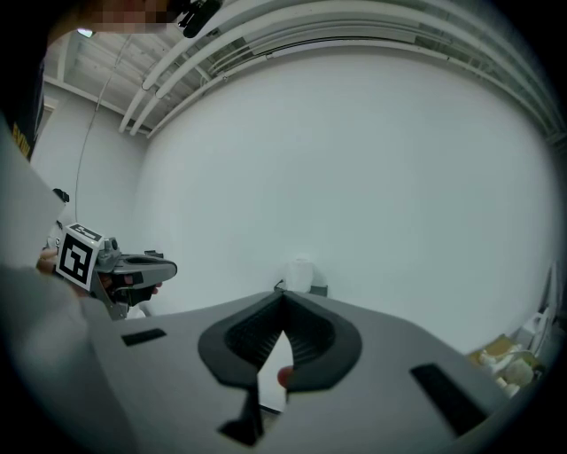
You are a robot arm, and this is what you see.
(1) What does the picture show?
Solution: It shows a wide-angle view from a grey gripper in a room with a pale wall, with another hand-held device at the left.
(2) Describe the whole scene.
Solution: A fisheye view looks past a grey gripper with black jaws towards a large, plain pale wall. On the left, a hand-held device carries a black-and-white square marker, and white pipes or beams run along the ceiling. Some cluttered items sit at the lower right edge.
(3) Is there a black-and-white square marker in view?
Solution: Yes, there is one on the device at the left.
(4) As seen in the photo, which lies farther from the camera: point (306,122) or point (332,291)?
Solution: point (306,122)
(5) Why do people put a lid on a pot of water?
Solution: A lid traps heat, so the water boils faster.
